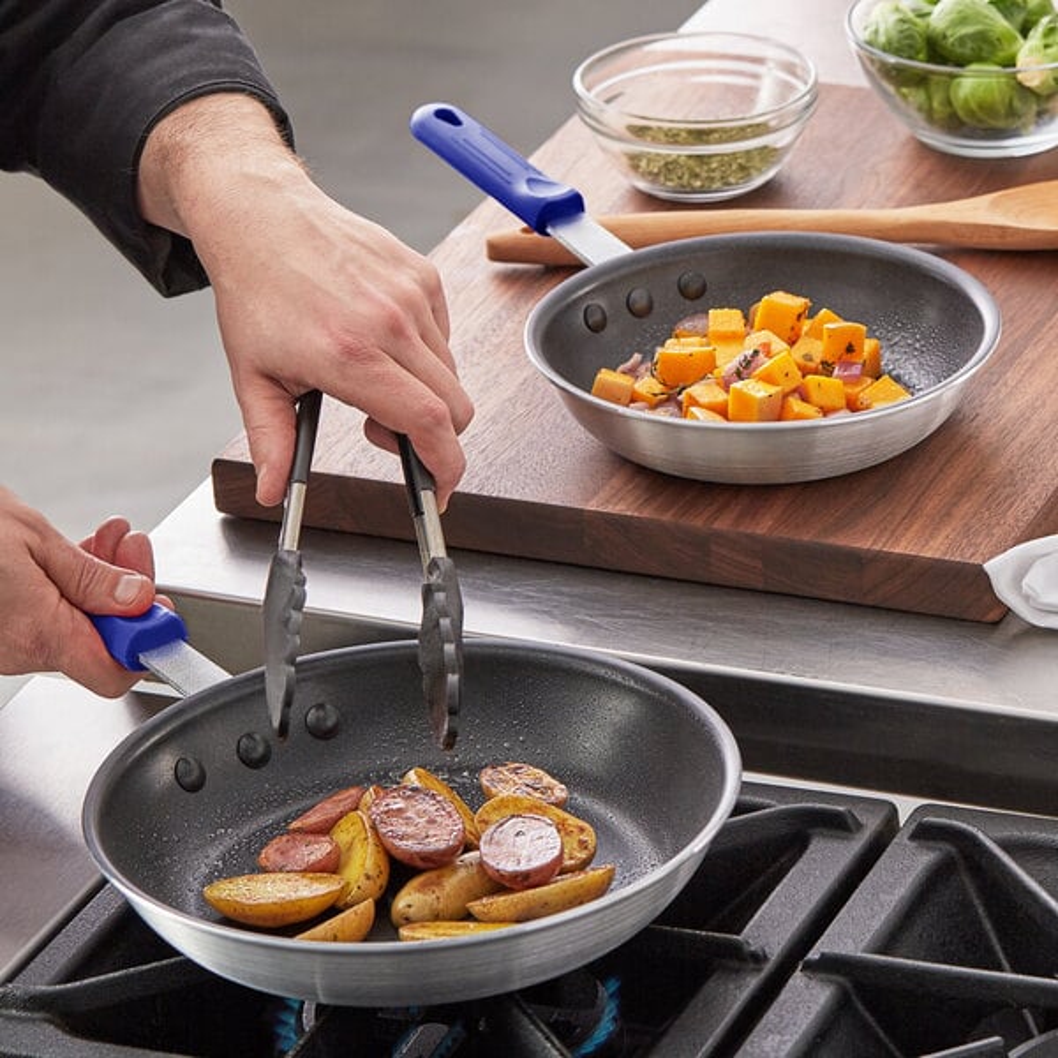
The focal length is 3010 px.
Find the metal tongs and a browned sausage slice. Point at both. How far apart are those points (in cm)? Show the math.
Metal tongs: at (288, 573), depth ≈ 109.3 cm
Browned sausage slice: at (418, 826), depth ≈ 111.0 cm
Difference across the image ≈ 10.4 cm
Depth difference = 111.0 - 109.3 = 1.7 cm
Straight-line distance = sqrt(difference across the image^2 + depth difference^2) = sqrt(10.4^2 + 1.7^2) = 10.5 cm
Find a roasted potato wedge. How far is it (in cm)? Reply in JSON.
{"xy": [543, 896], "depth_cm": 106.1}
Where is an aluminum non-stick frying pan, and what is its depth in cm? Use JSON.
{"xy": [385, 734], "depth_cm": 121.2}
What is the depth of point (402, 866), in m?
1.123
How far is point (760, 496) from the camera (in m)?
1.388
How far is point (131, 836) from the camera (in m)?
1.135
